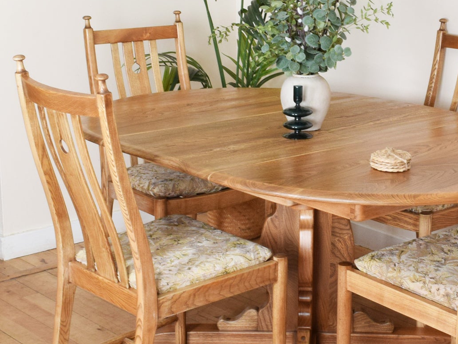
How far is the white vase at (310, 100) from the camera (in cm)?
224.8
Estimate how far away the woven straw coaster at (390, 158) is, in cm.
190.6
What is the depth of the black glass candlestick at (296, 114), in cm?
221.3
